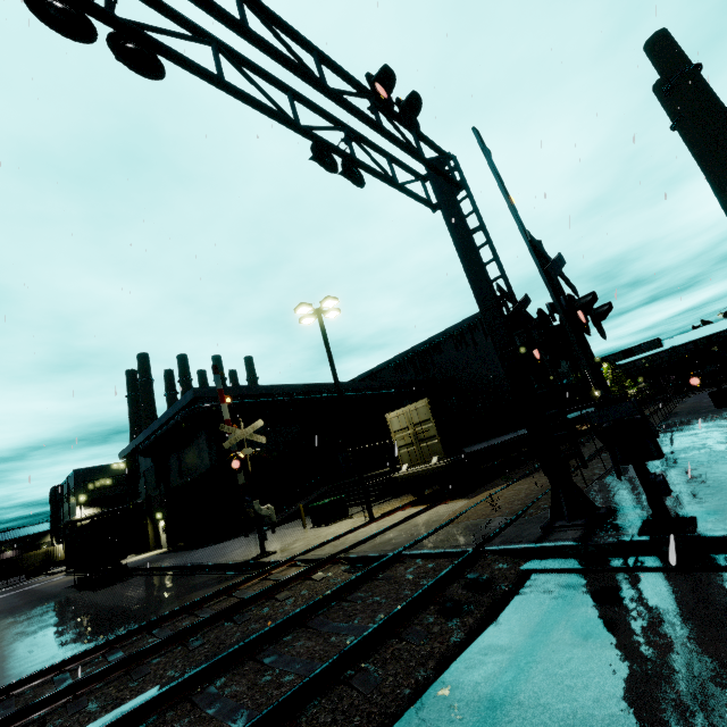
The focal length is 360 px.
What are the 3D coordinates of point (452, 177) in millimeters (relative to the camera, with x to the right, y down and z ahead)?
(2087, -4347, 8508)

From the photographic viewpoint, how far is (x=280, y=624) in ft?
19.5

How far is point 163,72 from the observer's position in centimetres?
517

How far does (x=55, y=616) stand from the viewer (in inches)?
592

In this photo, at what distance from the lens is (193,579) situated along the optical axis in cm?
1434

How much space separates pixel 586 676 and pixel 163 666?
6.63m

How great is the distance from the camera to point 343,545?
1122 cm

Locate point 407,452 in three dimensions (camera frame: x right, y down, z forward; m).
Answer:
(1.97, 4.01, 16.34)

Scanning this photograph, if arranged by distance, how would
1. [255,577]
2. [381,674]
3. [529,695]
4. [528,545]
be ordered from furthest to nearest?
[255,577], [528,545], [381,674], [529,695]

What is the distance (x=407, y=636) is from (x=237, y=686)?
2.33 metres

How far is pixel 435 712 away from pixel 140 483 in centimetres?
4339

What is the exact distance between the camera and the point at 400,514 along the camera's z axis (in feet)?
47.1

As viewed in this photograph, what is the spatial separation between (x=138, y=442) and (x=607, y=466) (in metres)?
37.9

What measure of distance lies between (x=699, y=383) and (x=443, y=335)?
37815 millimetres

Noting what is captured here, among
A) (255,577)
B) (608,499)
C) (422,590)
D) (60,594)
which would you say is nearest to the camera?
(422,590)

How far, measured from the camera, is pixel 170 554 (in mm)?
25094

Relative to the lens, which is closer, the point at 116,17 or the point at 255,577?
the point at 116,17

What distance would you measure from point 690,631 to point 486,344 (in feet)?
135

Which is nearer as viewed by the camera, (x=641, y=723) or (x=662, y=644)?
(x=641, y=723)

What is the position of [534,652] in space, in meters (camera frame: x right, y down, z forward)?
(1.84, 3.12, 3.92)

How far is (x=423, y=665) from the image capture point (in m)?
4.19

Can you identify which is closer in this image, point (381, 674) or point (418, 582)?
point (381, 674)

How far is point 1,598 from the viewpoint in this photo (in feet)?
109
